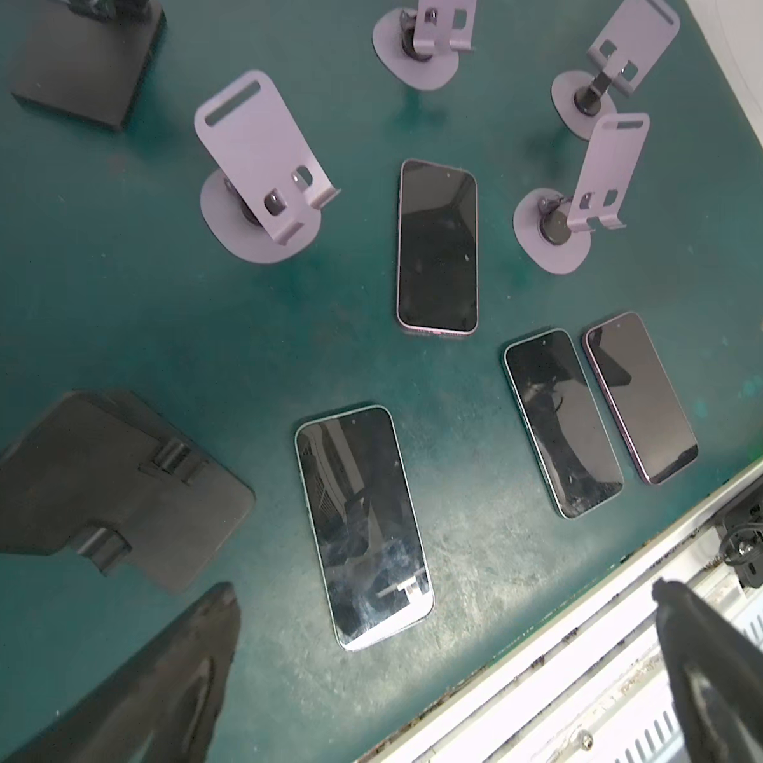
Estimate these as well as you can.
Which direction, left or right, do you sweep the dark phone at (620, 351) to get it closer to the gripper, as the camera sees it?
Left
When the gripper slides sideways to push the dark phone, which side of the gripper trails, right or left, from the camera's view?
Left
